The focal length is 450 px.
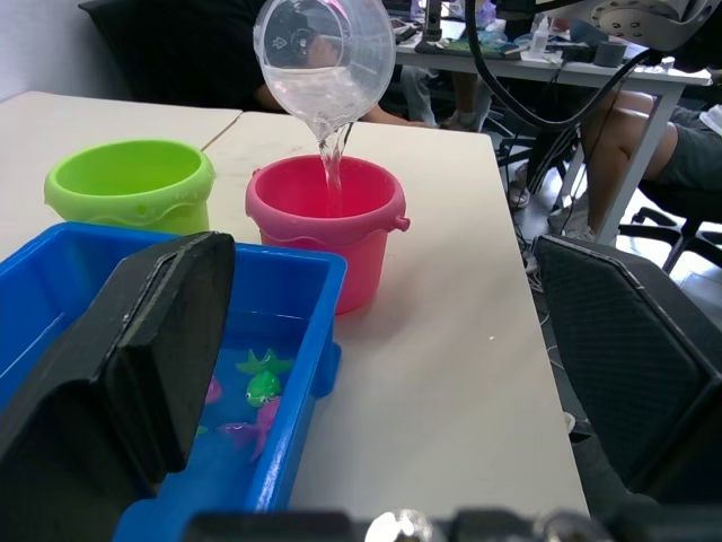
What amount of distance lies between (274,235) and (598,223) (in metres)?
1.293

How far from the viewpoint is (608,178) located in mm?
1241

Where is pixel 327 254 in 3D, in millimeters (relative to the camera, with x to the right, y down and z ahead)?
(-18, -8, 259)

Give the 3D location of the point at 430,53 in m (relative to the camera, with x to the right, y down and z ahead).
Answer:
(0.180, -0.537, 1.093)

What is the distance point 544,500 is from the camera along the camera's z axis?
0.219 metres

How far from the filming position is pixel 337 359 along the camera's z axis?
28.8 centimetres

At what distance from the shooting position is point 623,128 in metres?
1.170

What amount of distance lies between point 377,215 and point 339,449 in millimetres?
141

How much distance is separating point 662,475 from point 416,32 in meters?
1.317

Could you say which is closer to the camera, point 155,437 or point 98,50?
point 155,437

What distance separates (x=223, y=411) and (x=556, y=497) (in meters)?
0.180

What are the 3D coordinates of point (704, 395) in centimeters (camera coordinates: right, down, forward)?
(4.5, 1.6, 5.6)

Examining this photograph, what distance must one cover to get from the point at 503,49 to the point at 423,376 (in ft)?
3.485

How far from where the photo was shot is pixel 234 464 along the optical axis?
8.56 inches

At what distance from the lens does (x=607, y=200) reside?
1266 millimetres

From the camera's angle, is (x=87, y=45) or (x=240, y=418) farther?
(x=87, y=45)

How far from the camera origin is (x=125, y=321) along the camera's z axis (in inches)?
2.32

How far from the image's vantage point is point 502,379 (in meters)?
0.287

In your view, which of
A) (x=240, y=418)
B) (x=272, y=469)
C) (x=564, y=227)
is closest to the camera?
(x=272, y=469)

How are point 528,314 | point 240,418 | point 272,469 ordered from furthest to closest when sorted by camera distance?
point 528,314, point 240,418, point 272,469

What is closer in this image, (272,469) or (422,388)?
(272,469)

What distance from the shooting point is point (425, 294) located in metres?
0.358

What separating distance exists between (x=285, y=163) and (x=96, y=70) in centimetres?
76.4
